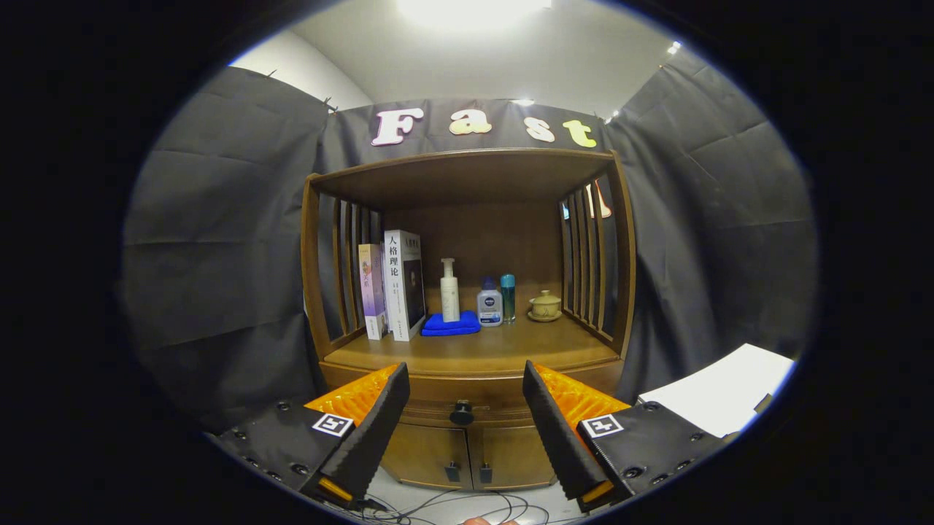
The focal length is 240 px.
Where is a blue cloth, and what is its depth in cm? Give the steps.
Position in the image: (435, 329)
Opposite edges: (424, 326), (478, 321)
Size in the image = sqrt((478 - 424)^2 + (326 - 321)^2) = 54 px
Physical size ≈ 12.4 cm
Depth = focal length * physical size / size in the image = 240 * 12.4 / 54 = 55.1 cm
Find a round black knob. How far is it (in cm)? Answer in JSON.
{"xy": [462, 416], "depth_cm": 29.3}
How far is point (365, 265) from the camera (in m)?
0.48
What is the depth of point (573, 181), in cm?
45.6
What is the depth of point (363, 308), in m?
0.48
